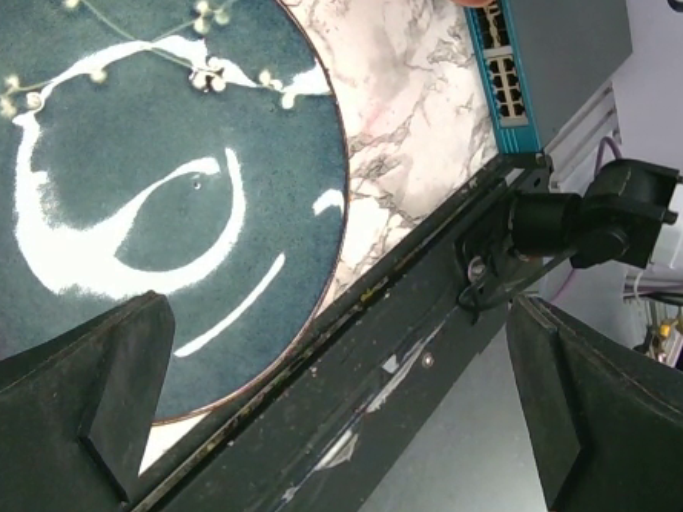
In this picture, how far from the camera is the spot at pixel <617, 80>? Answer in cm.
Seen from the camera, the spot at pixel <617, 80> lies at a depth of 76.0 centimeters.
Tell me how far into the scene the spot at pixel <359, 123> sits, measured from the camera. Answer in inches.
Along the camera's viewing axis, the spot at pixel <359, 123> is 16.9 inches out.
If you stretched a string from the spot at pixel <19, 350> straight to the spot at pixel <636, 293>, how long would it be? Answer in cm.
The estimated distance from the spot at pixel <636, 293> to the spot at pixel <19, 350> is 83.5 centimeters.
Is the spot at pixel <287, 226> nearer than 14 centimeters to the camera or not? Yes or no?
no
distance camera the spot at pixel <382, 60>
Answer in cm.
The camera sees the spot at pixel <382, 60> at a depth of 44.3 centimeters.
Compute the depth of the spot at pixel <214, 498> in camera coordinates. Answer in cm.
The spot at pixel <214, 498> lies at roughly 35.8 centimeters from the camera.
